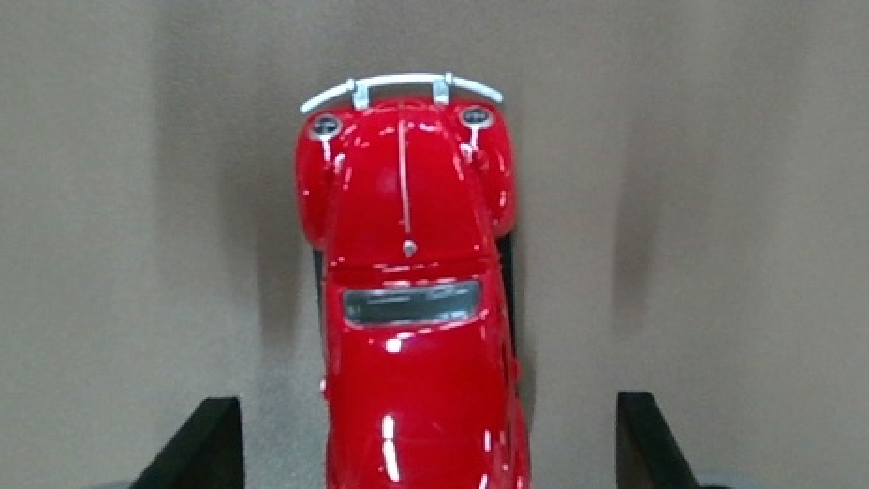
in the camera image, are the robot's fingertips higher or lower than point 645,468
In the camera image, the robot's fingertips appear higher than point 645,468.

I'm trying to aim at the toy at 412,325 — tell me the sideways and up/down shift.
That's 2 millimetres left and 28 millimetres up.

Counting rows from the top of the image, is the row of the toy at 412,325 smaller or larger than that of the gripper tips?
The row number is smaller for the toy at 412,325.

